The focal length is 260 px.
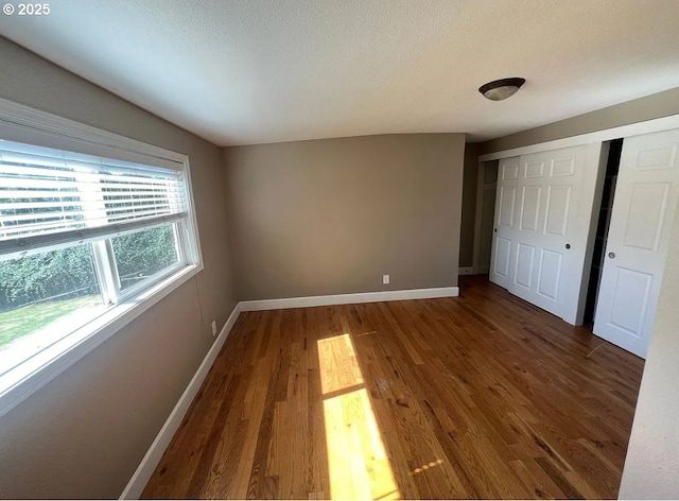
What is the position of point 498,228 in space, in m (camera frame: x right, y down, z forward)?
(2.44, -0.34, 4.06)

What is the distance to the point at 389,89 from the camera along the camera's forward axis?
170cm

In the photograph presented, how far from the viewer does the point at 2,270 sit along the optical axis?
0.92m

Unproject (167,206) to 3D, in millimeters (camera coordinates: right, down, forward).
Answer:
(-1321, -337, 2018)

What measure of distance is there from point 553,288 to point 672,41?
2.56 meters

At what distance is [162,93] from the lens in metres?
1.50

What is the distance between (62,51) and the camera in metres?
1.02

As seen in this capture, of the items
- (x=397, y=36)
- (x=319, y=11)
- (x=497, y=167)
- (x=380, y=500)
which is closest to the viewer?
(x=319, y=11)

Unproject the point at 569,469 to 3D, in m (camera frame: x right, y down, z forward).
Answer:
(1.25, 1.19, 1.43)

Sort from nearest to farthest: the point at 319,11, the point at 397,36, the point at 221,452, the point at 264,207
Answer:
the point at 319,11
the point at 397,36
the point at 221,452
the point at 264,207

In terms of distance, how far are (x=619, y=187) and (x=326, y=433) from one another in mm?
3264

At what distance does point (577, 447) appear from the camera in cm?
155

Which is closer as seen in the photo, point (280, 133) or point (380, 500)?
point (380, 500)

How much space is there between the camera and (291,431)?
1735 millimetres

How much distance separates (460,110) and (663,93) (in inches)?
56.8

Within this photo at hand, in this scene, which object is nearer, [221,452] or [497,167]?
[221,452]

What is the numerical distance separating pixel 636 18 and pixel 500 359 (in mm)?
2345

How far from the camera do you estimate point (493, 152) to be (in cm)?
399

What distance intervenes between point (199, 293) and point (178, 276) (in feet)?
1.43

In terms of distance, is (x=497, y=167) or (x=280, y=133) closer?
(x=280, y=133)

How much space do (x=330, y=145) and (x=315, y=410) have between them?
2.82m

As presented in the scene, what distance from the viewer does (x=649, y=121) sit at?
2119 millimetres

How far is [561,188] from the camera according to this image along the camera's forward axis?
2.96m
